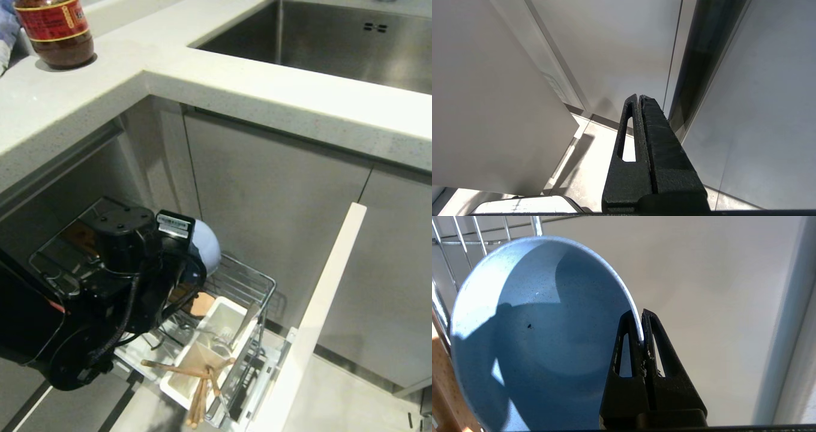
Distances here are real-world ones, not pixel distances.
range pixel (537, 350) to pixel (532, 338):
12 millimetres
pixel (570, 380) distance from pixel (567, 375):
5 millimetres
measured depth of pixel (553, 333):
174 millimetres
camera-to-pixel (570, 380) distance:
176 millimetres
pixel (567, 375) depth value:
177 millimetres
